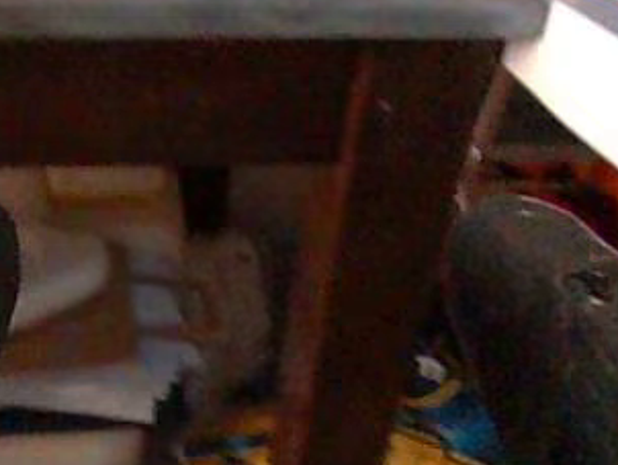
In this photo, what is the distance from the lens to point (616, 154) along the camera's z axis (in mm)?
366

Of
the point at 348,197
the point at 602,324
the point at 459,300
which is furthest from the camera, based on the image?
the point at 348,197

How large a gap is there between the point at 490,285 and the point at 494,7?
31.6cm

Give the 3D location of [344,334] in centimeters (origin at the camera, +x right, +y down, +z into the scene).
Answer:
(1.9, 6.0, 49.6)

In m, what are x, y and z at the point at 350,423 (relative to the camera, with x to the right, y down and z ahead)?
(0.025, 0.121, 0.541)

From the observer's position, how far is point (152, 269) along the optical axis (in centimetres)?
90.3

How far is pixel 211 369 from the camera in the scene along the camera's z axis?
2.860ft

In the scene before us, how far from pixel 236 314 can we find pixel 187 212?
16.1cm

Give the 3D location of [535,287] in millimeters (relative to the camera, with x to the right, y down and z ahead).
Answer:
(21, 5, 84)

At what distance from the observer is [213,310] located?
35.27 inches

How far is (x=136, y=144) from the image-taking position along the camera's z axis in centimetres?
39.6

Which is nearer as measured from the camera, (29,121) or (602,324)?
(602,324)

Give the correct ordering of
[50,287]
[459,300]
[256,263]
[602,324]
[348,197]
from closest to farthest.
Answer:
[602,324] < [459,300] < [348,197] < [50,287] < [256,263]

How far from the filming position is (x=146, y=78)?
1.216ft

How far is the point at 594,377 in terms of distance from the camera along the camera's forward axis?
0.073 m

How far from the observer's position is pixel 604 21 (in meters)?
0.376

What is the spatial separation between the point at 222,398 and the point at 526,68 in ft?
1.942

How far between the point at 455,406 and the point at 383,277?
1.526ft

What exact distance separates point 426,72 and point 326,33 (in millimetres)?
57

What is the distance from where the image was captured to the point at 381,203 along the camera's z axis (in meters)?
0.441

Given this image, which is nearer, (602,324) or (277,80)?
(602,324)

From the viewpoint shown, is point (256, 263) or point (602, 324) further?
point (256, 263)
